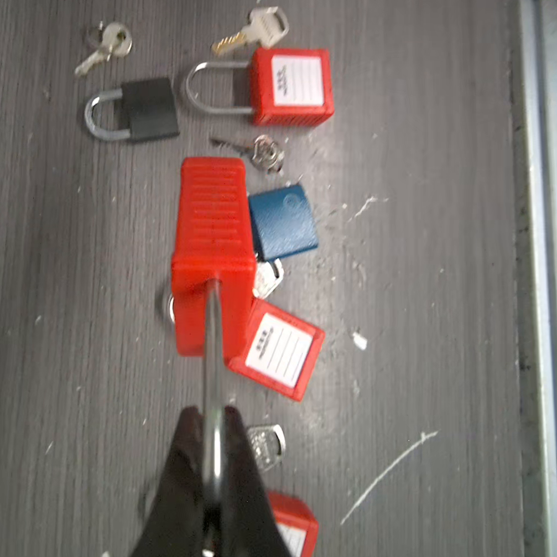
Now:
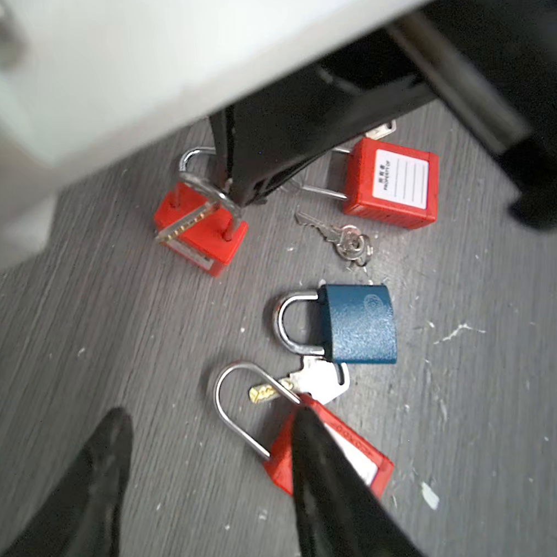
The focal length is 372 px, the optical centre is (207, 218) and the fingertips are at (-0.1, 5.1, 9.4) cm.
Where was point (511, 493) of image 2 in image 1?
[419, 319]
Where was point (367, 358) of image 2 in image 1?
[294, 249]
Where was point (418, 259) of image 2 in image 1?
[326, 151]
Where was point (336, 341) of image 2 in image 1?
[266, 243]
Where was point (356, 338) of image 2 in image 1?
[282, 236]
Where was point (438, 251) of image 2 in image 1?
[341, 139]
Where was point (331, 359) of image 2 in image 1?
[264, 259]
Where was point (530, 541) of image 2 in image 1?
[436, 348]
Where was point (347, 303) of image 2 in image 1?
[270, 208]
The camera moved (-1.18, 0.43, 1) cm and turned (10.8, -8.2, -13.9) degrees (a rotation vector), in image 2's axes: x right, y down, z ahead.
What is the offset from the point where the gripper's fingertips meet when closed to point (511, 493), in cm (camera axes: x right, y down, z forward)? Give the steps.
Match in image 1: (419, 319)
Lens distortion: small
Without the rotation = (419, 319) rotated by (-10.8, 8.2, 13.9) degrees = (473, 481)
Disparity in x = 473 - 511 = -38 px
Pixels from centre = 473 - 207 = 266 px
Depth = (focal length * move right - pixels from centre * move ahead) / disparity = (372 * (-1.18) - 266 * 1) / (-38) = (-438.96 - 266) / (-38) = -704.96 / (-38) = 18.6 cm
Right of the camera ≈ 15.2 cm
Down from the camera ≈ 12.9 cm
From the fingertips = (right, down, depth) - fingertips = (15.2, 12.9, 18.6) - (-0.1, 5.1, 9.4) = (15.3, 7.8, 9.2) cm
Is that point where the fingertips would close? no
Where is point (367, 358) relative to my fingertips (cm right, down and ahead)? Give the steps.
Match in image 1: (294, 249)
Lens distortion: small
Without the rotation = (294, 249) rotated by (-10.8, 8.2, 13.9) degrees = (337, 353)
Disparity in x = 337 - 367 = -30 px
Pixels from centre = 337 - 207 = 130 px
Depth = (focal length * move right - pixels from centre * move ahead) / disparity = (372 * (-1.18) - 130 * 1) / (-30) = (-438.96 - 130) / (-30) = -568.96 / (-30) = 19.0 cm
Right of the camera ≈ 8.2 cm
Down from the camera ≈ 6.7 cm
From the fingertips = (right, down, depth) - fingertips = (8.2, 6.7, 19.0) - (-0.1, 5.1, 9.4) = (8.3, 1.6, 9.6) cm
Is that point where the fingertips would close? no
